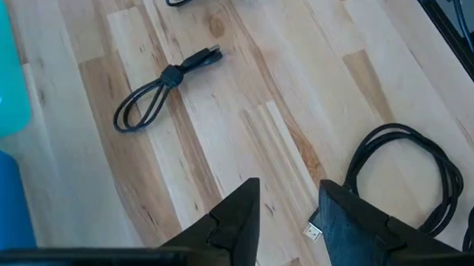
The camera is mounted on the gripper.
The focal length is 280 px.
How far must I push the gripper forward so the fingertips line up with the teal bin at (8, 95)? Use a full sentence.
In the gripper's forward direction, the gap from the tips to the teal bin at (8, 95) measures 15.2 cm.
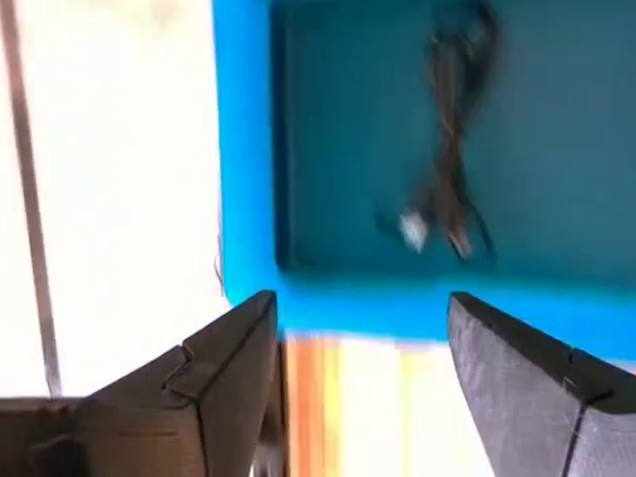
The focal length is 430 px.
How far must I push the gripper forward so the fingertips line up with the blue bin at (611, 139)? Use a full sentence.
In the gripper's forward direction, the gap from the tips to the blue bin measures 11.4 cm.
